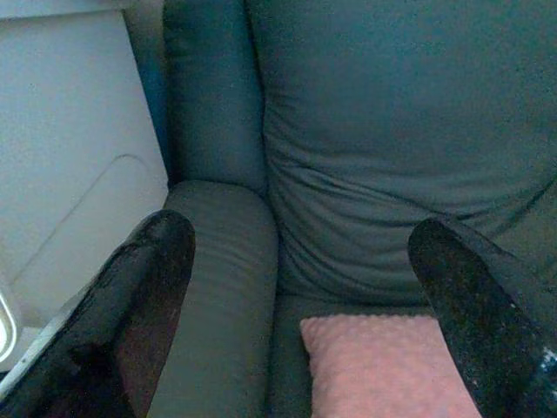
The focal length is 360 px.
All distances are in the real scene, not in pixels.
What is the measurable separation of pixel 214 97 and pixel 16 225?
0.377m

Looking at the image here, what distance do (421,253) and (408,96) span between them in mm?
392

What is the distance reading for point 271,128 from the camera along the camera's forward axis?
51.3 centimetres

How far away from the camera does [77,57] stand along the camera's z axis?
28.1 cm

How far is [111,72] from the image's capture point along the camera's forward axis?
353 mm

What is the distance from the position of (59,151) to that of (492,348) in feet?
0.895

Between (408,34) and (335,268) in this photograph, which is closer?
(408,34)

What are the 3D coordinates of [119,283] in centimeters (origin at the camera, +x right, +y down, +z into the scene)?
(-3.1, 1.4, 6.6)

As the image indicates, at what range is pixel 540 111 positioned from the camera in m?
0.462

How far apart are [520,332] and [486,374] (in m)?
0.013

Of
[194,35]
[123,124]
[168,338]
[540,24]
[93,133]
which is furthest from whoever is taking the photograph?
[194,35]

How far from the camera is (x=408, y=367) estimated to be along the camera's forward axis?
1.114ft

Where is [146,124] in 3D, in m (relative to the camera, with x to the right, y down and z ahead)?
(-0.177, -0.110, 0.451)

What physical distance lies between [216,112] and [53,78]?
29.5 centimetres

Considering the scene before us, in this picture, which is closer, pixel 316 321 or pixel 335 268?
pixel 316 321

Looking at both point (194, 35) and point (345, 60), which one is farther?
point (194, 35)

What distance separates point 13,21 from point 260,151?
357mm

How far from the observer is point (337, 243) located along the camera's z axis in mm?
506

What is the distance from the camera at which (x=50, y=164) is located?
23.2cm

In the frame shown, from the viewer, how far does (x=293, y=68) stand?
457mm

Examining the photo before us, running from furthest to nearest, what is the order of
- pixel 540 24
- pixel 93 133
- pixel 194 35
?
1. pixel 194 35
2. pixel 540 24
3. pixel 93 133

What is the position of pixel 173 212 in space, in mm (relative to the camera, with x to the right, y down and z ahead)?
(-30, 1, 95)

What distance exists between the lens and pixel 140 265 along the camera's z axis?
71 millimetres
